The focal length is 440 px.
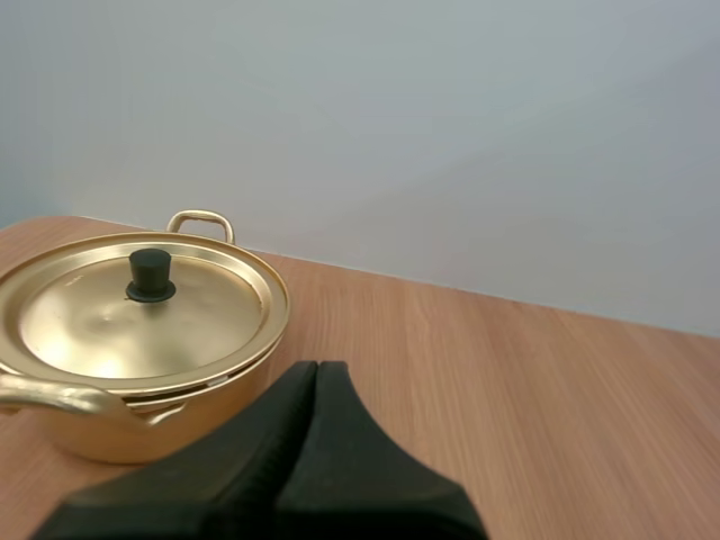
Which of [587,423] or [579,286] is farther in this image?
[579,286]

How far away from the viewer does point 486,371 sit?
0.385 meters

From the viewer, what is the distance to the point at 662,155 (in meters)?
0.432

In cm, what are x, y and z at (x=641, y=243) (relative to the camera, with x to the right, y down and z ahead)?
(30.1, -2.8, 47.8)

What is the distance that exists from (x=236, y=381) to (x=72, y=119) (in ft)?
1.225

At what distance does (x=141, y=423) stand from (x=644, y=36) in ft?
1.584

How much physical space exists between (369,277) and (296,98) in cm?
20.2

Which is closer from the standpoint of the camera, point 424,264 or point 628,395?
point 628,395

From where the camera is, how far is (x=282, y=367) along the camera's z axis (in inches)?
13.38

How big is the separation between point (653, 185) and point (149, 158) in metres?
0.522

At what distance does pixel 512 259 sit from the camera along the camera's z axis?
49.3 cm

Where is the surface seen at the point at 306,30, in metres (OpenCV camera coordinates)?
(-0.055, -0.213, 0.388)

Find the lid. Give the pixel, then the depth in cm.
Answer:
(136, 321), 23.9 cm

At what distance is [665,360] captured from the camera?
462mm

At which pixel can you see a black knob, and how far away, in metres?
(150, 273), 0.247 metres

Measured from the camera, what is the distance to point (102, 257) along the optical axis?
0.288 m

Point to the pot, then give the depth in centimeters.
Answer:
(125, 394), 19.6 centimeters

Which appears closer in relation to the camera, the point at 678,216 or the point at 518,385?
the point at 518,385

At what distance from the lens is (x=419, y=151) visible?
1.437ft

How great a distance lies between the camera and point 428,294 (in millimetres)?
489
